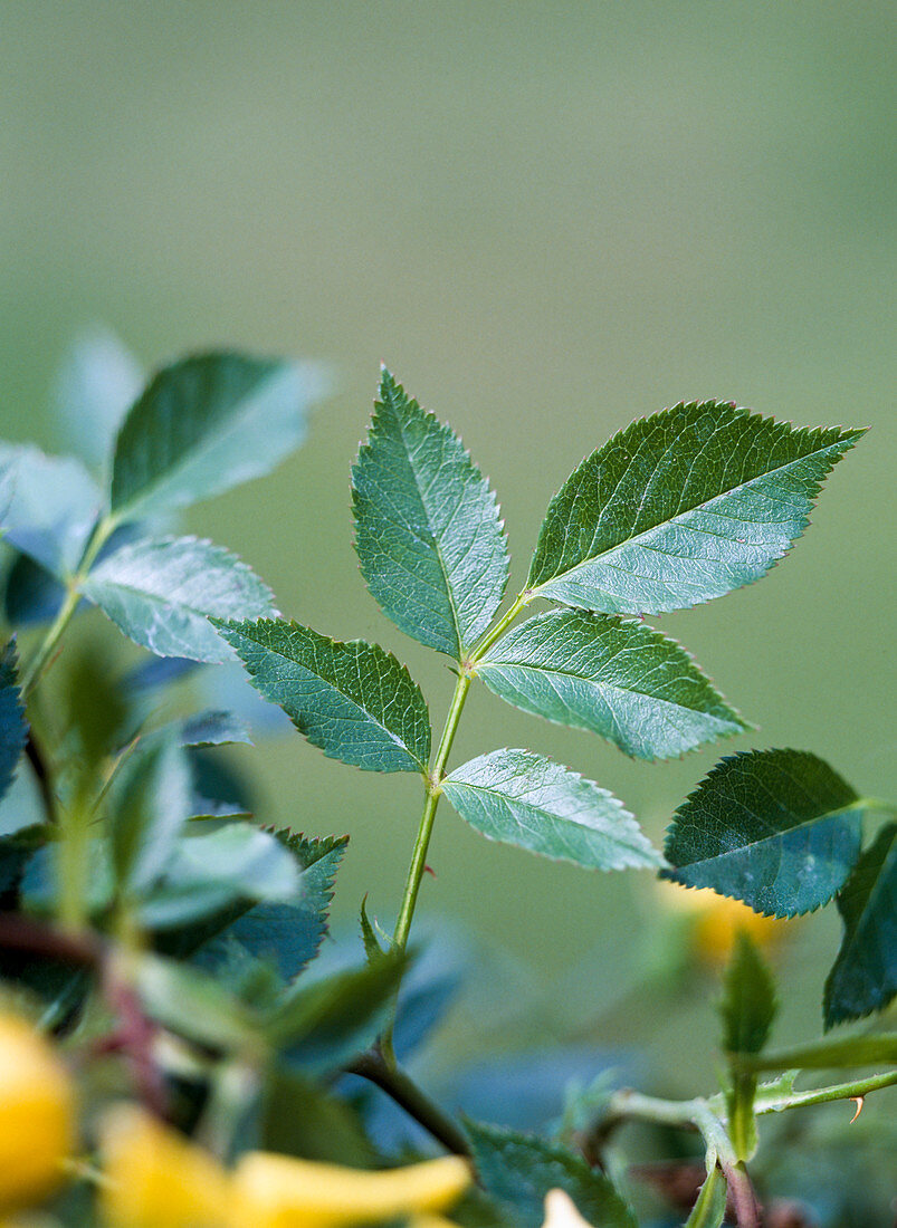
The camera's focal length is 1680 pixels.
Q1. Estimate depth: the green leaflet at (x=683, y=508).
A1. Estimated at 150 mm.

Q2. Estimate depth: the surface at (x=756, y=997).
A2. Estimated at 124 mm.

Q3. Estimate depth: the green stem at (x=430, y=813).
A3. Estimated at 152 mm.

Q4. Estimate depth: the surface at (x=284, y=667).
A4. Estimated at 150 mm.

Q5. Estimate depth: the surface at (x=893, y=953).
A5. Estimated at 144 mm.

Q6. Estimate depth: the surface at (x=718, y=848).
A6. Estimated at 147 mm.

